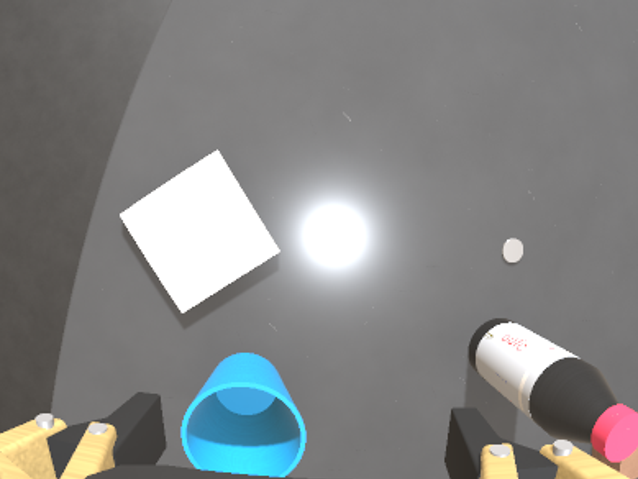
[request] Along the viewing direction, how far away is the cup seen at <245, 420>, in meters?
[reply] 0.339 m
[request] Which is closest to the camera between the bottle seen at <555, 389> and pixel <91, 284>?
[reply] the bottle seen at <555, 389>
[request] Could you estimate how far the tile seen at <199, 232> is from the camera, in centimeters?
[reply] 32.2 cm
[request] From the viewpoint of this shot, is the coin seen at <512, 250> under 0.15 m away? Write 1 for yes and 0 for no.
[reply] 0
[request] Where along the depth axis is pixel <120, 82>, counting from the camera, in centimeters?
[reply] 107.8 cm
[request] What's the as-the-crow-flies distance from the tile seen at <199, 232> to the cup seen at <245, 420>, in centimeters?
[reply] 14.3 cm
